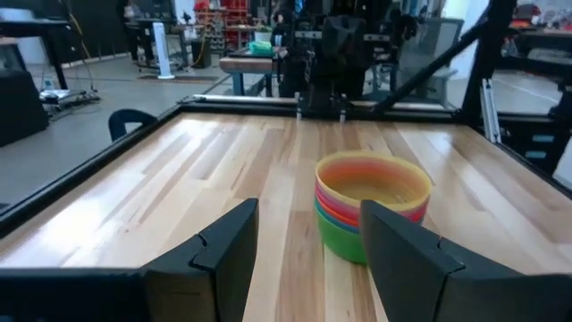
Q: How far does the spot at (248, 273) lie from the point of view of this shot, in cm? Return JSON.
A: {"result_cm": 9.1}
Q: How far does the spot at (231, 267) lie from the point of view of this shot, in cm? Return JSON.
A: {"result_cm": 7.2}
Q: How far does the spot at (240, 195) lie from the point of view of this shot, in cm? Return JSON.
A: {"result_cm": 42.4}
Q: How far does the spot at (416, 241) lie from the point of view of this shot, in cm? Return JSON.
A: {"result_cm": 7.1}
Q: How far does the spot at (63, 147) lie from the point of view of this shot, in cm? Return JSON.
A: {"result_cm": 273.6}
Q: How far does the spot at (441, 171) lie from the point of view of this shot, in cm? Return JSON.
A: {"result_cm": 50.6}
